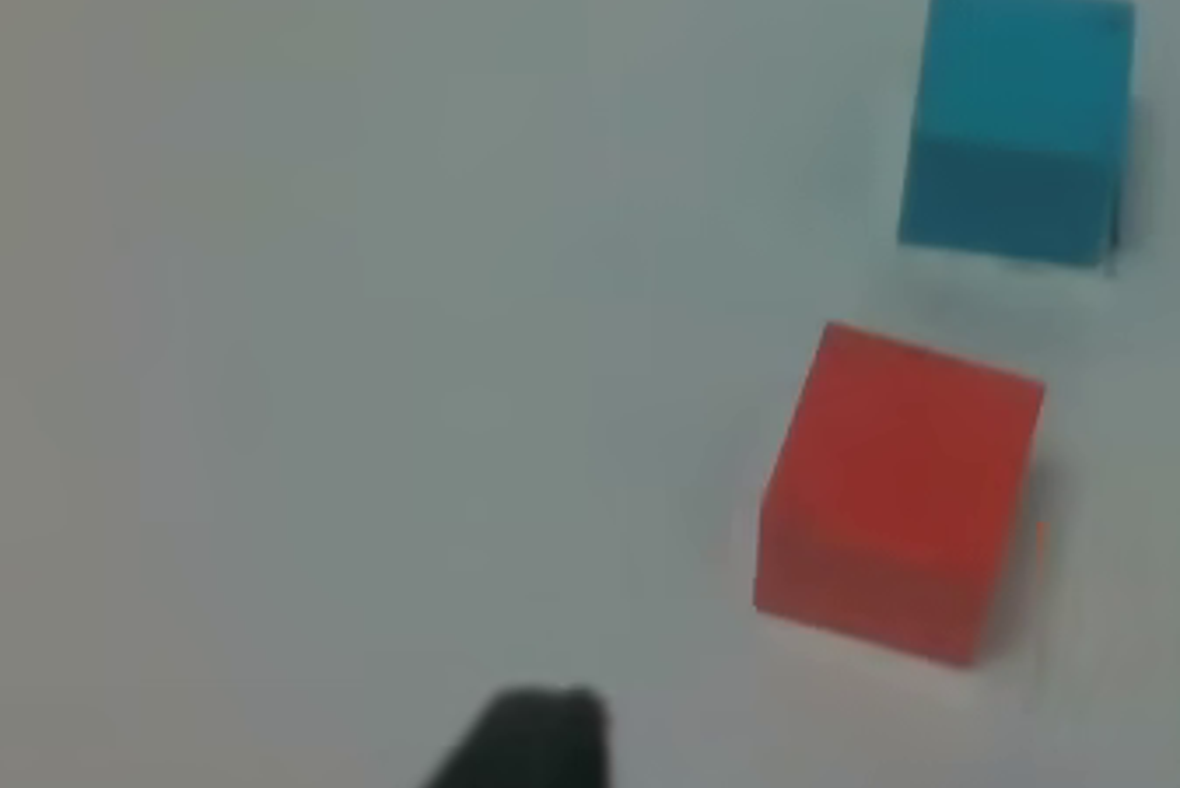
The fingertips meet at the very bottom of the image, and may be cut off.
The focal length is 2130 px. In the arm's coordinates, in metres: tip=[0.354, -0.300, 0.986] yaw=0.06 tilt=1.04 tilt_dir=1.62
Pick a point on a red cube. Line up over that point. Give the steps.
Red cube: at (905, 488)
Where the gripper would land: below the image
Offset right in the image ≈ 0.022 m
Offset up in the image ≈ 0.133 m
Image right, in the arm's axes = (cos(yaw), sin(yaw)) = (cos(0.06), sin(0.06)) = (0.998, 0.060)
Image up, in the arm's axes = (-sin(yaw), cos(yaw)) = (-0.060, 0.998)
Move = offset right * image right + offset up * image up = 0.022 * (0.998, 0.060) + 0.133 * (-0.060, 0.998) = (0.014, 0.134) m
Target = tip + move = (0.354, -0.300) + (0.014, 0.134) = (0.368, -0.166) m
Length of the move = sqrt(0.014^2 + 0.134^2) = 0.135 m
Lined up already (within 0.02 m)? 0.135 >= 0.02, so no
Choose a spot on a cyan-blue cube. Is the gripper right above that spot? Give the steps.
Cyan-blue cube: at (1024, 120)
Where the gripper would land: below the image
Offset right in the image ≈ 0.048 m
Offset up in the image ≈ 0.211 m
Image right, in the arm's axes = (cos(yaw), sin(yaw)) = (cos(0.06), sin(0.06)) = (0.998, 0.060)
Image up, in the arm's axes = (-sin(yaw), cos(yaw)) = (-0.060, 0.998)
Move = offset right * image right + offset up * image up = 0.048 * (0.998, 0.060) + 0.211 * (-0.060, 0.998) = (0.035, 0.213) m
Target = tip + move = (0.354, -0.300) + (0.035, 0.213) = (0.389, -0.087) m
Length of the move = sqrt(0.035^2 + 0.213^2) = 0.216 m
Lined up (within 0.02 m)? 0.216 >= 0.02, so no
